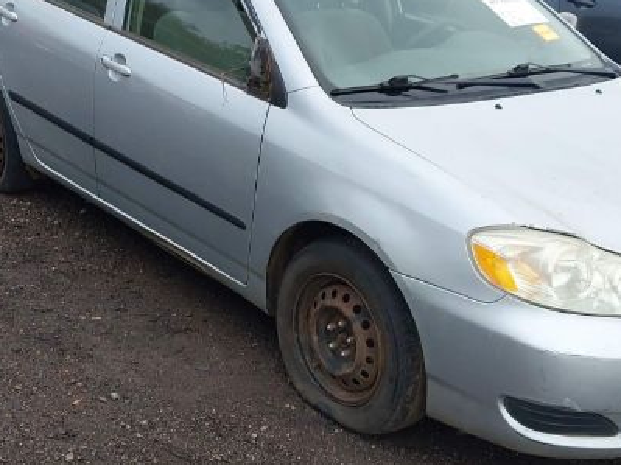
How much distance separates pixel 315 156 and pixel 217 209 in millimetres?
548

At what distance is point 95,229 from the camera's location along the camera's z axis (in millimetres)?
4931

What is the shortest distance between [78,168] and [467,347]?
85.8 inches

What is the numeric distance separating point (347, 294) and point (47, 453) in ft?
3.55

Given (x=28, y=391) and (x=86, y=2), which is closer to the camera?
(x=28, y=391)

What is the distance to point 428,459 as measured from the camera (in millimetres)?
3284

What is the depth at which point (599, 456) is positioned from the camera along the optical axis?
297 centimetres

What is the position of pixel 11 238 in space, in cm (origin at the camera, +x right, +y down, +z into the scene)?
(-142, 3, 475)

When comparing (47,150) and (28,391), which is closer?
(28,391)

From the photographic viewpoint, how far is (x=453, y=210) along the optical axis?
298 cm

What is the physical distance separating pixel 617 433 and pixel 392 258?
0.81 meters

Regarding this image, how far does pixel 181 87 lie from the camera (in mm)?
3800

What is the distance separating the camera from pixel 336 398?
340 centimetres

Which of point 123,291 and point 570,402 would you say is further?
point 123,291

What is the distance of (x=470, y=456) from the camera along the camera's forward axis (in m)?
3.33

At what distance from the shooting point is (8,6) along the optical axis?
4749 mm

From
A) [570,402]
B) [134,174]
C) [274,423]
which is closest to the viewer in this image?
[570,402]

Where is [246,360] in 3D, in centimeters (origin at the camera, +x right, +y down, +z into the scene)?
(-24, 48, 381)

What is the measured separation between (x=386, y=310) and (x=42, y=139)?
2.20 m

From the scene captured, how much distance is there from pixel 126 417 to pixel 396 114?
1354mm

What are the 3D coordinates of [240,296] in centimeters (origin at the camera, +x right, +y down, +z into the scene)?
(-28, 26, 406)

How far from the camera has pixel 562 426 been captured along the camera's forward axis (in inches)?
115

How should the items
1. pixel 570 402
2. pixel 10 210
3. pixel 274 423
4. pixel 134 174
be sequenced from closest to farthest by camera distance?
pixel 570 402
pixel 274 423
pixel 134 174
pixel 10 210
